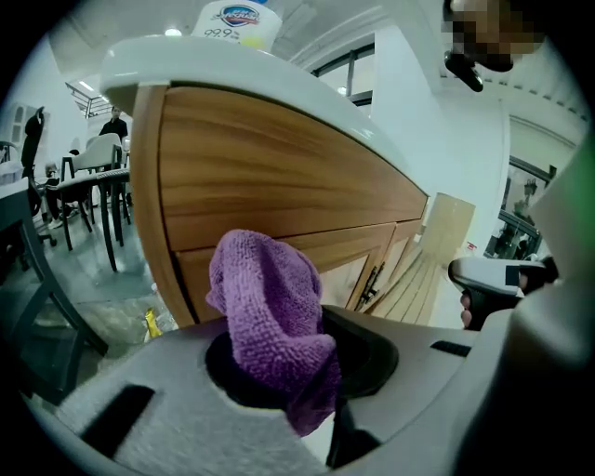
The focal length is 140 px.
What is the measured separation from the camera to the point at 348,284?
20.3 centimetres

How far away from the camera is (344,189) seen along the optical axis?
0.100 m

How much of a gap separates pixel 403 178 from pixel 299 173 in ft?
0.590

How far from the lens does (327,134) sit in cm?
7.2

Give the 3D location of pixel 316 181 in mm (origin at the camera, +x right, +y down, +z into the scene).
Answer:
(12, -33, 83)

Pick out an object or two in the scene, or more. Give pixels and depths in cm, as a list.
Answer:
- cloth [270, 317]: 5.7 cm

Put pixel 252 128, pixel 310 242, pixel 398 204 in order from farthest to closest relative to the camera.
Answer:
pixel 398 204
pixel 310 242
pixel 252 128

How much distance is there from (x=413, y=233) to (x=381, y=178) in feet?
1.160

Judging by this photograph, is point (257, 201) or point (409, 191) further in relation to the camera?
point (409, 191)

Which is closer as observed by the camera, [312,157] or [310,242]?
[312,157]

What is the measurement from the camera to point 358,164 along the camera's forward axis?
9.7 cm

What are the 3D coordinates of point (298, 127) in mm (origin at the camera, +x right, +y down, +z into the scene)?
(1, -56, 62)

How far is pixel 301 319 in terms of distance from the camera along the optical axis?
0.072 metres

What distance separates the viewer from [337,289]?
188mm

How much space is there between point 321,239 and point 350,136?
79 mm

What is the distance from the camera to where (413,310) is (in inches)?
26.62

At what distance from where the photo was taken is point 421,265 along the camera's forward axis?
121.2cm

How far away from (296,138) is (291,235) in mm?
57
